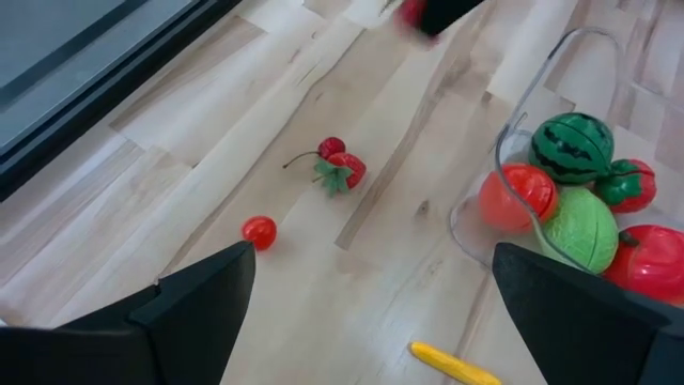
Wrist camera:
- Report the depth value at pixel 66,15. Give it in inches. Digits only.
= 56.2
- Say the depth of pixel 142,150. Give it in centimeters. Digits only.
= 28.9
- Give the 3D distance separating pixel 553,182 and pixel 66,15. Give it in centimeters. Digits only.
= 190.4
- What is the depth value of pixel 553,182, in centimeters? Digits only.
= 28.4
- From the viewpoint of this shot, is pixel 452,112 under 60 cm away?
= Yes
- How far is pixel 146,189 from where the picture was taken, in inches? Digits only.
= 10.8
